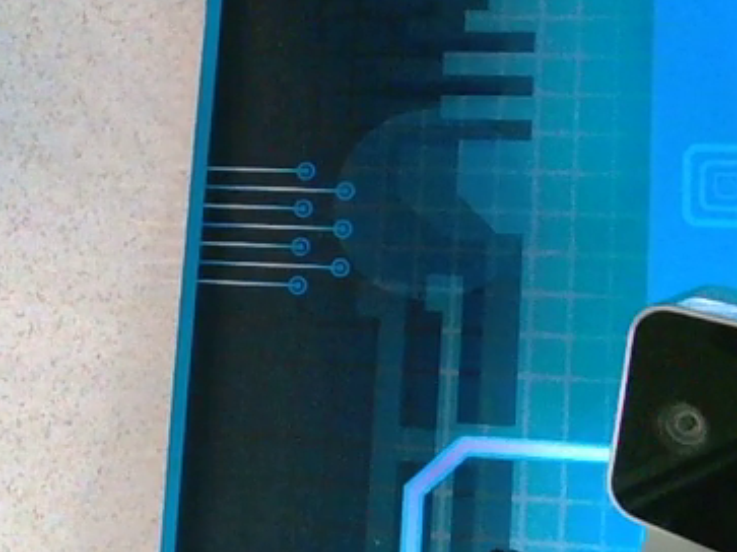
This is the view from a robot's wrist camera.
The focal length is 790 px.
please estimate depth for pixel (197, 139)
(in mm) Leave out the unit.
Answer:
752
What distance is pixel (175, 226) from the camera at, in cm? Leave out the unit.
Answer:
67.3
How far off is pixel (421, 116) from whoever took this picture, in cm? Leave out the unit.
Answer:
76.1
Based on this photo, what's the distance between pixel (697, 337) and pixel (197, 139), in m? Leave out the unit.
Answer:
0.671
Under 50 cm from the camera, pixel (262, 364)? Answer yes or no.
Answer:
no
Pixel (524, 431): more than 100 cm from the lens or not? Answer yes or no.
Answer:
no
